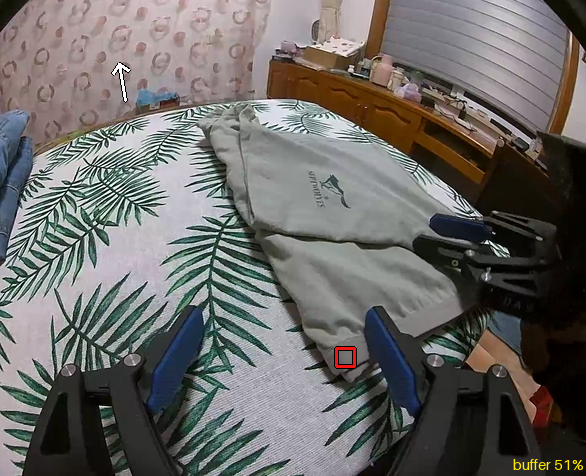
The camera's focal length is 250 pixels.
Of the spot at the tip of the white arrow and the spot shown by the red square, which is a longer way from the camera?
spot at the tip of the white arrow
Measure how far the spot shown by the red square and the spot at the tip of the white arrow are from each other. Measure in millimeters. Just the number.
2033
